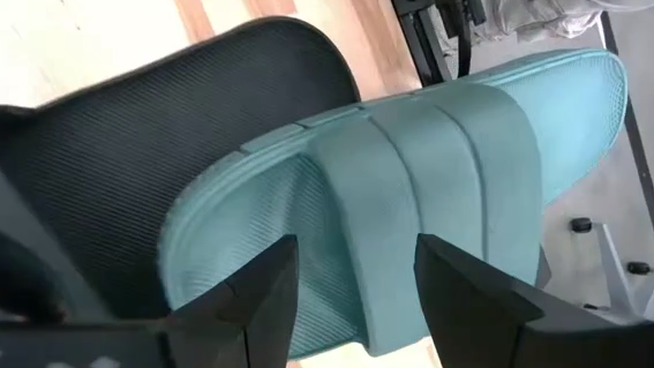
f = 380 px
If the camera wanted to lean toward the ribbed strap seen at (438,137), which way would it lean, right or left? right
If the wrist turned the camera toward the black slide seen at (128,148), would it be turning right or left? left
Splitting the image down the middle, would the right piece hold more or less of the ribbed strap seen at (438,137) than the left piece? more
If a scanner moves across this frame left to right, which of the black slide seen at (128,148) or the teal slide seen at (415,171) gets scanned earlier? the black slide
